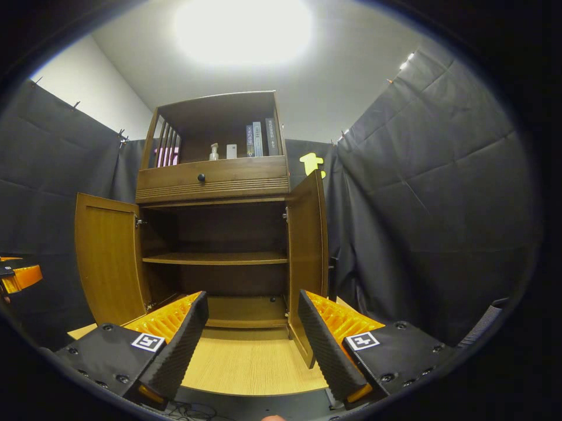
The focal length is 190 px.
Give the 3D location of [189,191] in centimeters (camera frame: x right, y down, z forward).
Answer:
(-29.6, -7.3, 56.2)

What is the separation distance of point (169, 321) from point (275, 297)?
908mm

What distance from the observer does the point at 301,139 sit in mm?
1672

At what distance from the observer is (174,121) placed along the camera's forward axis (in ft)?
2.52

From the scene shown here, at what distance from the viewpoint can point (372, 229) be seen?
1096 millimetres

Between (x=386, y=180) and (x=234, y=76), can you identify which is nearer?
(x=386, y=180)

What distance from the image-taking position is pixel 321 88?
1.48m

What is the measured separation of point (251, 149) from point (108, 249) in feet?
2.31

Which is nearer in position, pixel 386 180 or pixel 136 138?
pixel 386 180

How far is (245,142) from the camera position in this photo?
91.7cm

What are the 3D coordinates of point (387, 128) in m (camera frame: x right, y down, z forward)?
(0.644, -0.536, 0.873)

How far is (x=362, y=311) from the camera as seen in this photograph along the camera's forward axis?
101.0cm

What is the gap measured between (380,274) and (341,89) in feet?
6.10

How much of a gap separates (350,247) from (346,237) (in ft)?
0.33

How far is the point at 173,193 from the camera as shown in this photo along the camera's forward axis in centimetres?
55.3

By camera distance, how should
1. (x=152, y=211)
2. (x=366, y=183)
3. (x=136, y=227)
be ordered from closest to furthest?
(x=136, y=227)
(x=152, y=211)
(x=366, y=183)

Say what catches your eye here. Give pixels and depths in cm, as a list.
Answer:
- cabinet (214, 182): 57.9 cm
- books (259, 140): 78.6 cm

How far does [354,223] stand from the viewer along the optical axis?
124.7 centimetres
